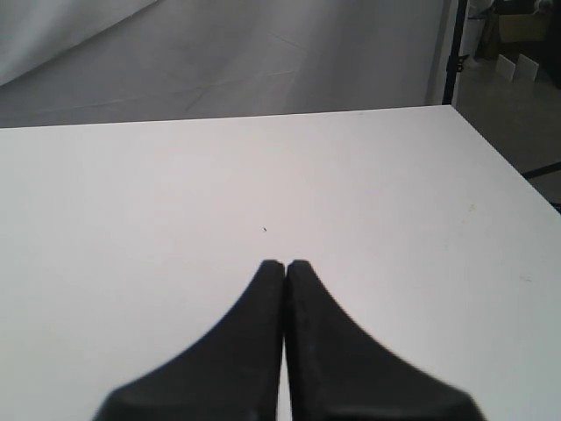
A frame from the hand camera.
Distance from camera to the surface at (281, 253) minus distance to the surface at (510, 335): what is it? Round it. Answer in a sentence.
Depth difference is 7 centimetres.
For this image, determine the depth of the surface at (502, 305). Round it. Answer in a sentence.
The camera is 34 centimetres from the surface at (502, 305).
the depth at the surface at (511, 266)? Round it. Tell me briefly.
About 38 centimetres from the camera.
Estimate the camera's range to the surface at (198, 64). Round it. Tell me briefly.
About 100 centimetres.
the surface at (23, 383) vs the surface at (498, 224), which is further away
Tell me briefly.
Probably the surface at (498, 224).
